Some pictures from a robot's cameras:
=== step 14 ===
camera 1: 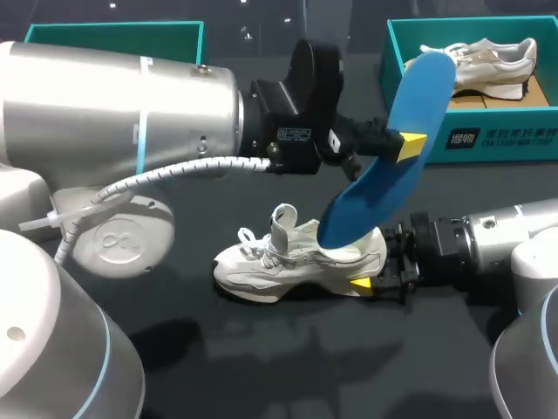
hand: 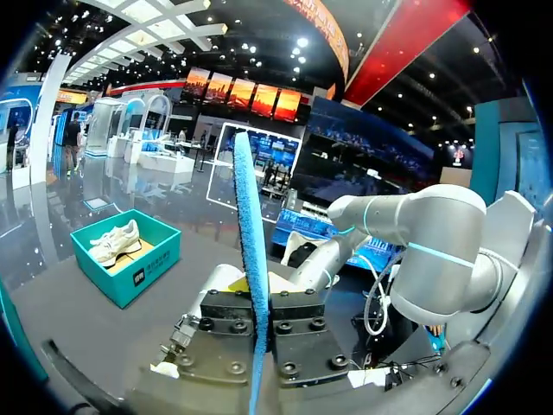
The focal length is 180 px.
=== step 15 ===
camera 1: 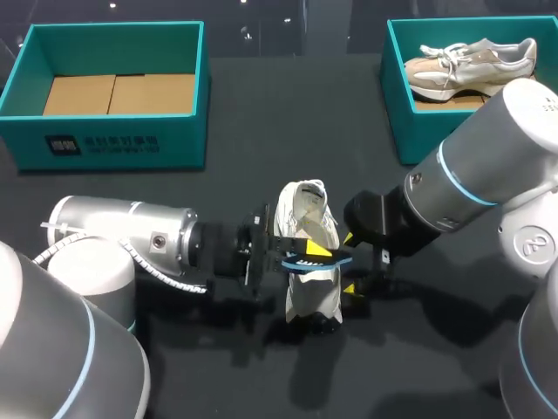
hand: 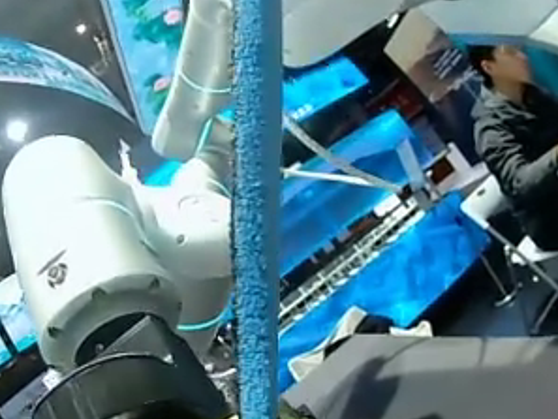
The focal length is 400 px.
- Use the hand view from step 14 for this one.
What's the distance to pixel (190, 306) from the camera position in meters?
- 0.49 meters.
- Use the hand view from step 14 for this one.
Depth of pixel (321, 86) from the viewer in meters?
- 5.29 meters.
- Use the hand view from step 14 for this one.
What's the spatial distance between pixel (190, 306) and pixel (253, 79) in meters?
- 7.36 meters.
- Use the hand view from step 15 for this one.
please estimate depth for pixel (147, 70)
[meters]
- 4.77 meters.
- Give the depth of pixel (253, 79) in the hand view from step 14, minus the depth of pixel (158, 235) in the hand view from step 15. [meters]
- 5.45 meters.
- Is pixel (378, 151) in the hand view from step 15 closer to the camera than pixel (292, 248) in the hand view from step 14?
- No.
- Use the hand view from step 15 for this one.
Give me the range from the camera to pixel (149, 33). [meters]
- 4.37 meters.
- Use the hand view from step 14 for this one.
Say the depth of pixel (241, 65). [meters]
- 5.19 meters.
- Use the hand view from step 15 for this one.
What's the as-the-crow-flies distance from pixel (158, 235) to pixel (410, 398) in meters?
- 0.37 meters.
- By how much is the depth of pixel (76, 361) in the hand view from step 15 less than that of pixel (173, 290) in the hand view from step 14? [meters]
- 0.34 meters.
